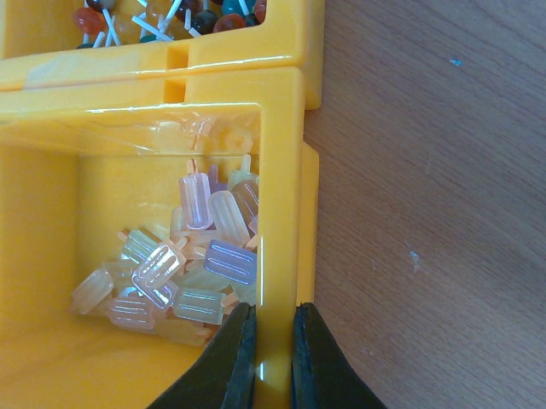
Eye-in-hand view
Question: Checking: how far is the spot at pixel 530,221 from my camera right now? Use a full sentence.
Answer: As far as I can tell, the spot at pixel 530,221 is 0.130 meters from the camera.

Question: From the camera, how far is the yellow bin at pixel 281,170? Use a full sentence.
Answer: As far as I can tell, the yellow bin at pixel 281,170 is 0.081 meters from the camera.

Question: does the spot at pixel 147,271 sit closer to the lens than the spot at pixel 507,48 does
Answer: nope

